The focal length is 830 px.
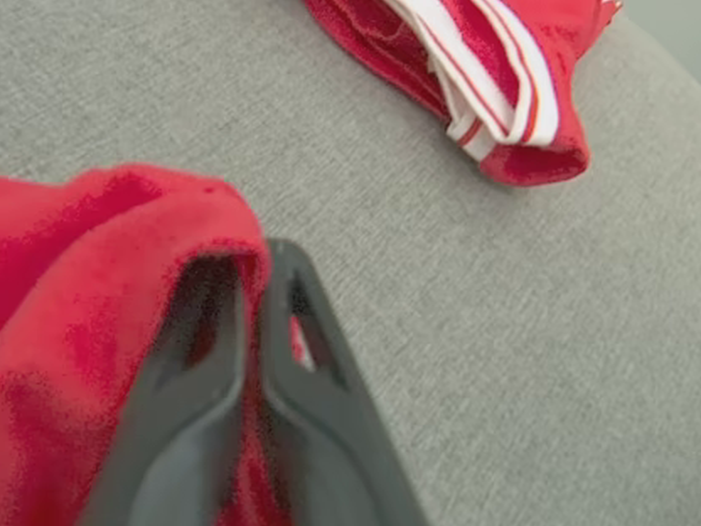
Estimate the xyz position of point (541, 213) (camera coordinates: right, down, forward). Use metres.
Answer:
(0.082, -0.022, 0.377)

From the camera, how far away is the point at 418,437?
10.69 inches

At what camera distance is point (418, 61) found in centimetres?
36.7

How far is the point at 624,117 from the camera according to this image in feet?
1.492

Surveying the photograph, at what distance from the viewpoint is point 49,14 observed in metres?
0.290

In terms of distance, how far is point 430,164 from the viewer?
1.164 ft

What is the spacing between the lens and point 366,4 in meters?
0.358

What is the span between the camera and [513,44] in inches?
13.57

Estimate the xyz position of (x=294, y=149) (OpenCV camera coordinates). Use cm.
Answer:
(-2.2, -4.4, 31.4)

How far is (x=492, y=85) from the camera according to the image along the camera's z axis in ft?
1.110

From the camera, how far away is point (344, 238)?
0.302 m
